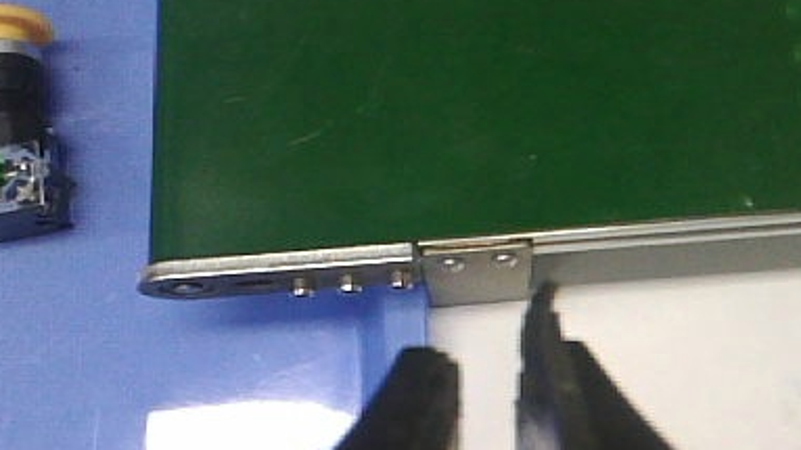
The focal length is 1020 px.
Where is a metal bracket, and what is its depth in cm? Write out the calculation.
Pixel: (461, 271)
Edges: (421, 274), (532, 269)
Size in pixels = √((532 − 421)² + (274 − 269)²) = 111 px
Actual size ≈ 3.4 cm
Depth = focal length × actual size ÷ size in pixels = 1020 × 3.4 ÷ 111 = 31.2 cm
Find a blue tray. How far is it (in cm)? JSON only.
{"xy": [49, 438], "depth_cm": 33.8}
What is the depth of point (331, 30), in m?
0.318
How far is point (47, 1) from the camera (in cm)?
39.7
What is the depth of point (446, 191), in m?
0.299
